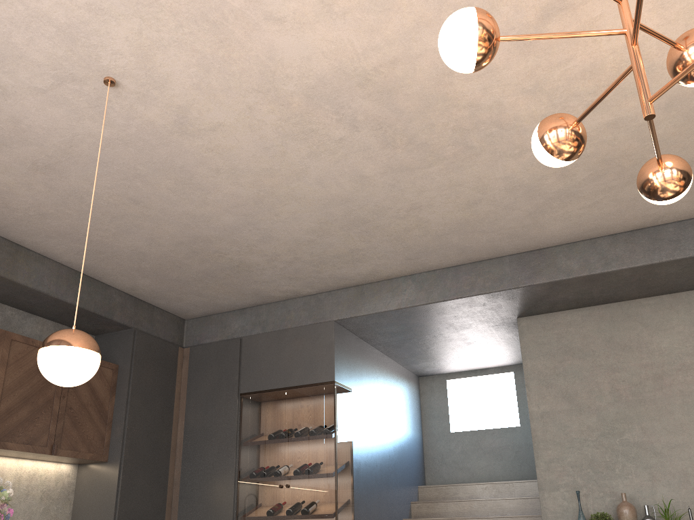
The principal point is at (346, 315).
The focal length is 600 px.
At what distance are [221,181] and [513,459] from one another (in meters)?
4.66

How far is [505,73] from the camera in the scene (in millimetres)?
2965

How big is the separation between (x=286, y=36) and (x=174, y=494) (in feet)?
14.2

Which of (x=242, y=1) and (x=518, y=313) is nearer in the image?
(x=242, y=1)

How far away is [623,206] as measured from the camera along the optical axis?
421cm

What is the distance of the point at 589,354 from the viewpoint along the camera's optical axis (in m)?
5.12

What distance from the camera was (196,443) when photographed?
5667mm

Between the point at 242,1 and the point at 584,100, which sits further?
the point at 584,100

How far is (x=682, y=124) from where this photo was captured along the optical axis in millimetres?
3375

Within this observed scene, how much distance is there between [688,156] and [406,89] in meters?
1.89

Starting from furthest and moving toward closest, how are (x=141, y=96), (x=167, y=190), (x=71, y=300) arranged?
(x=71, y=300) > (x=167, y=190) > (x=141, y=96)

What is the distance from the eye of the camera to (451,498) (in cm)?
660

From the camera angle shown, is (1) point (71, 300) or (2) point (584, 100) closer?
(2) point (584, 100)

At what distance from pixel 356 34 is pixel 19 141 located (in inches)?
80.3

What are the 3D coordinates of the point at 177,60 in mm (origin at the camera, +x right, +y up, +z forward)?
(-806, 1208, 2841)

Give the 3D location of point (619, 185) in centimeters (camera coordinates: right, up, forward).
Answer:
(181, 85, 396)

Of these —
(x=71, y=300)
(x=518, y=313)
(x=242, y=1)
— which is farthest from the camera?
(x=518, y=313)

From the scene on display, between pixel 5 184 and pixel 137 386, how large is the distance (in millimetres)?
2208

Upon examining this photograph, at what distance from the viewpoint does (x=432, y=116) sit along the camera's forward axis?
326cm

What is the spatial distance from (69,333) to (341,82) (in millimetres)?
1757

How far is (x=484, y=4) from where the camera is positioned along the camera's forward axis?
101 inches

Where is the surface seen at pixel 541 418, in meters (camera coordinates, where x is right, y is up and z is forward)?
(1.67, -0.89, 5.13)

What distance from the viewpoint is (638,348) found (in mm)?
4973
